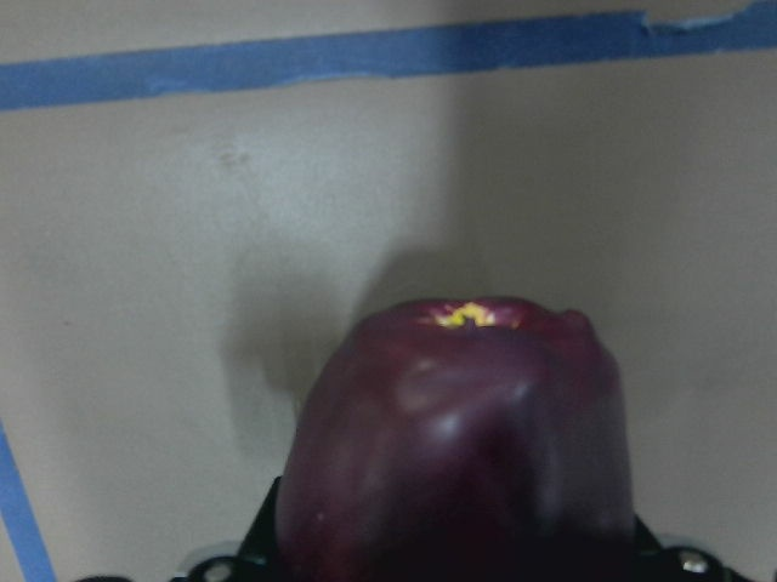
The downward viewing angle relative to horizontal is 70°.
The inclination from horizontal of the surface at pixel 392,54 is 0°.
